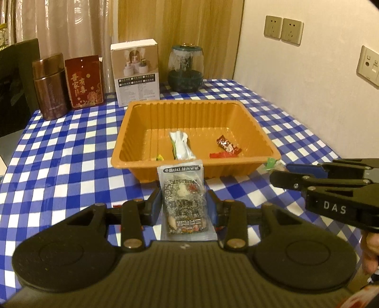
Input: what is distance of the red-brown candy at x=227, y=147 to the camera
Reply in plain English.
Output: It's 14.3 in away.
Input: How much distance lies between the white packet at x=181, y=146 and the point at x=309, y=193, point to point? Reply in plain English.
Output: About 9.9 in, straight-line.
Input: Report the depth value at the white carton at x=136, y=73. Reply in plain English.
Output: Around 18.1 in.
Input: how much further back is the point at x=161, y=85 compared to the red box at x=84, y=81
Reply in plain English.
Output: 7.9 in behind.
Input: What's the z-distance of the orange tray at x=132, y=132 from the camera? Reply in plain English.
Output: Depth: 13.2 in.
Input: Between the point at x=181, y=195 and the brown canister at x=48, y=86, which is at greater depth? Reply in plain English.
Output: The brown canister at x=48, y=86, it's more distant.
Input: Looking at this photo, what's the depth of the point at x=229, y=203? Reply in plain English.
Output: It's roughly 3.8 in from the lens.
